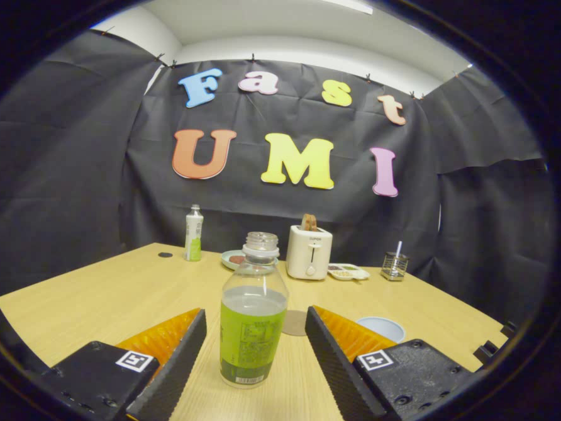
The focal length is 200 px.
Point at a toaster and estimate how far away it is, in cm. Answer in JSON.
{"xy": [309, 252], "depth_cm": 59.6}
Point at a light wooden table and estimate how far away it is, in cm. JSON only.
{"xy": [114, 296], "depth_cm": 32.3}
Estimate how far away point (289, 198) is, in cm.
92.4
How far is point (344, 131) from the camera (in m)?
0.900
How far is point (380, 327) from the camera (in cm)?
20.2
